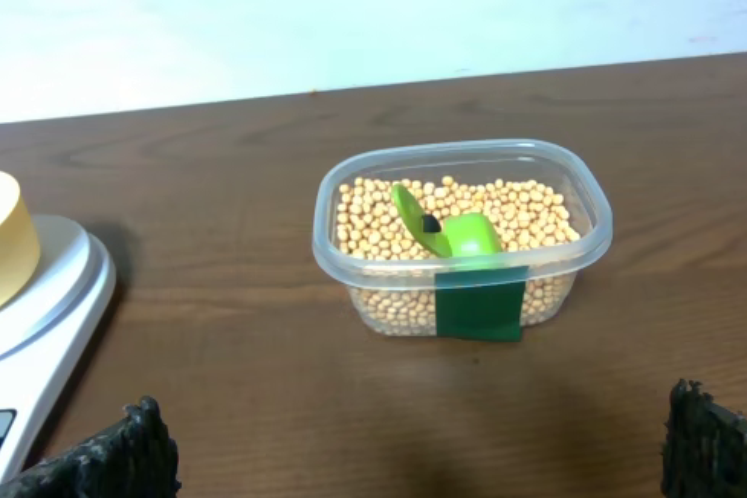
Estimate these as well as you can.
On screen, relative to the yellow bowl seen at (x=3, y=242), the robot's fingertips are lower.
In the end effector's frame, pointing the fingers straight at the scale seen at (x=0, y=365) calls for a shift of 22.9 cm left and 9.1 cm down.
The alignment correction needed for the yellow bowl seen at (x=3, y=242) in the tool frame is 22.5 cm left and 2.7 cm down.
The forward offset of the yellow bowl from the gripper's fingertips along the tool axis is 18.1 cm.
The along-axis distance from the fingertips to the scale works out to 15.5 cm.
